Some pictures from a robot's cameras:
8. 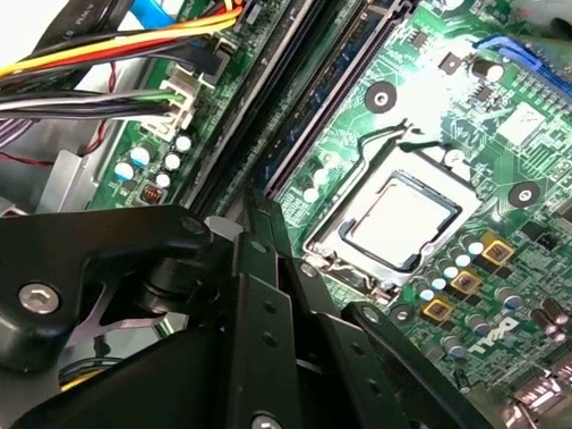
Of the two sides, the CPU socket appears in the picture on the right.
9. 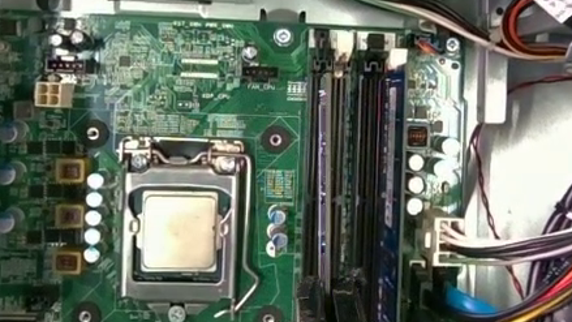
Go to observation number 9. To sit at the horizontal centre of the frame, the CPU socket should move right.
